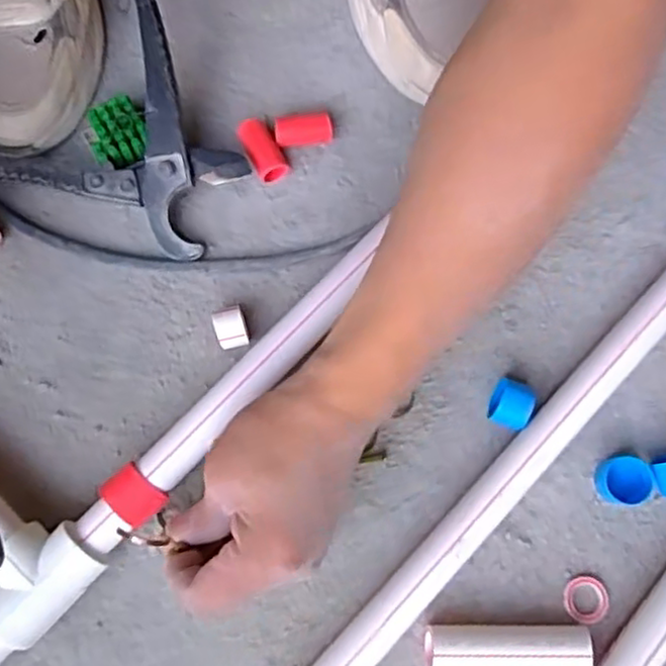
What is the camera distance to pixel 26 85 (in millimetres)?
443

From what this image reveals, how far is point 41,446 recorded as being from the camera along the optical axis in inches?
17.13

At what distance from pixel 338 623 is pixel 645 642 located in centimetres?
17.1

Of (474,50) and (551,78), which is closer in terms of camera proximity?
(551,78)

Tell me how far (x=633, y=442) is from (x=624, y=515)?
0.046m

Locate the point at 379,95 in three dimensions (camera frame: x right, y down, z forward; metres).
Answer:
(0.033, -0.167, 0.503)

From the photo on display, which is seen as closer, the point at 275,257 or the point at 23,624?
the point at 23,624

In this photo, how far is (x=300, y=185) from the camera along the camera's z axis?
0.485m

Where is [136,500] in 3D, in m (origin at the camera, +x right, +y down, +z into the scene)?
(-0.110, 0.094, 0.398)

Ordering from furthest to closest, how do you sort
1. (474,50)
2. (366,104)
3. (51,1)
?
(366,104)
(51,1)
(474,50)

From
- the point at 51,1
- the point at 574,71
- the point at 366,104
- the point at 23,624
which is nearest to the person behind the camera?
the point at 574,71

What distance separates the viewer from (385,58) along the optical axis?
0.483 metres

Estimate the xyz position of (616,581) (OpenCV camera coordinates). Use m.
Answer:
(0.167, 0.147, 0.418)

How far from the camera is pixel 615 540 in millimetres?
425

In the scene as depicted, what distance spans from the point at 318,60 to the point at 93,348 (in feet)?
0.837

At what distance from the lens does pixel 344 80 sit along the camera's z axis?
0.506 meters

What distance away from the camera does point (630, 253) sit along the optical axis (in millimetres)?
473

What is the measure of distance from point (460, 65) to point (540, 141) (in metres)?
0.060

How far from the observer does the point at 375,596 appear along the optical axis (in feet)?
1.326

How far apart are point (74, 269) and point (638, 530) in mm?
388

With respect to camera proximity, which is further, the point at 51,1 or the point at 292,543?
the point at 51,1

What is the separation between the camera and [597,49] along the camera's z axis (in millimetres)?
277

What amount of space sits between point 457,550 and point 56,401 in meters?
0.259
